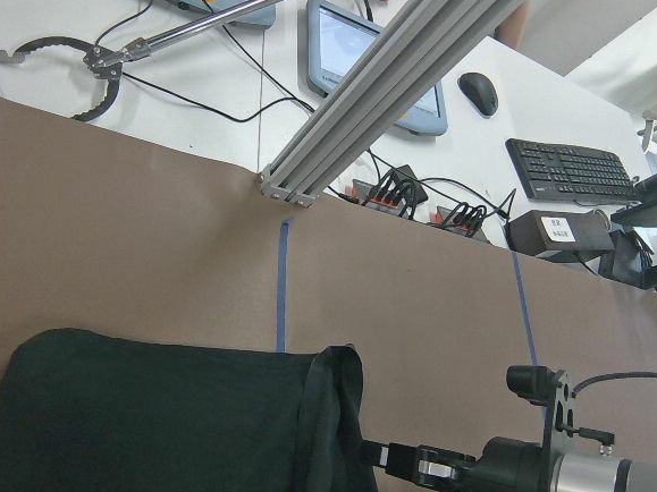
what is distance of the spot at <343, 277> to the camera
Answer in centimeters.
64cm
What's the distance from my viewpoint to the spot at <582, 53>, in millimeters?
2121mm
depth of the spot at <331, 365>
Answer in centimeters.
56cm
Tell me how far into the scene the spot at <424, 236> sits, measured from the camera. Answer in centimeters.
74cm
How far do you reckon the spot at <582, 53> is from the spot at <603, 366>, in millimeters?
1708mm
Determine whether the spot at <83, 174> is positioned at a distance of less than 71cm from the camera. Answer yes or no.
yes
